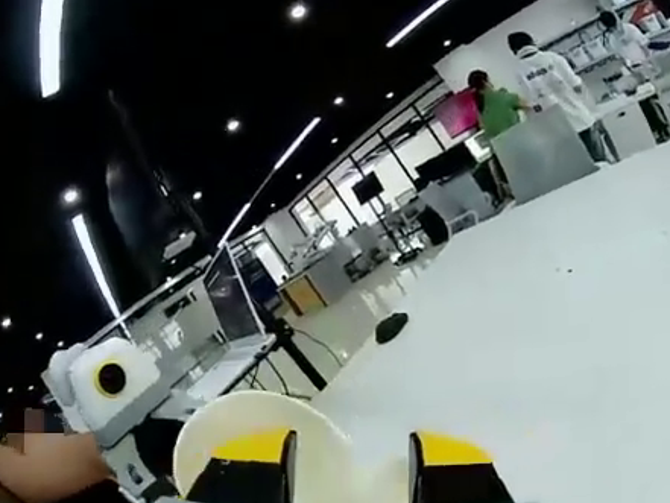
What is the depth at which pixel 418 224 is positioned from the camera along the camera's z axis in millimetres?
4946

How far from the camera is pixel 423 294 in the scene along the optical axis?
85.9 centimetres

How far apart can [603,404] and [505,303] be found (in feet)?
1.075

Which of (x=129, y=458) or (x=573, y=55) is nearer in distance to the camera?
(x=129, y=458)

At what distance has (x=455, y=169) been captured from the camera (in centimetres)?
429.0

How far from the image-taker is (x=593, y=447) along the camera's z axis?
0.173 meters

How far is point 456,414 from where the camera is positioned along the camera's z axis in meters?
0.351

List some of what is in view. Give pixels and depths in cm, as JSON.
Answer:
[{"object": "table", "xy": [623, 313], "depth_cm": 27.8}]

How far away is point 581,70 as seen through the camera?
300.7 centimetres

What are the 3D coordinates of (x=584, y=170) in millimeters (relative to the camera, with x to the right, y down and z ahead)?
(1132, -403, 1114)

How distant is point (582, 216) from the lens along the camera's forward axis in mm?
596

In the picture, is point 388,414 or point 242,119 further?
point 242,119

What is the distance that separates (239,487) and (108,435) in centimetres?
18.3

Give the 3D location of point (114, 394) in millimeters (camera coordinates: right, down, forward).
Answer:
(-158, 96, 170)

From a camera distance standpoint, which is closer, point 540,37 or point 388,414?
point 388,414

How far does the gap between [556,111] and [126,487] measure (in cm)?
175.4

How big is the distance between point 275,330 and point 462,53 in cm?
506.5

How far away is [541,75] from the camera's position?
1.635m
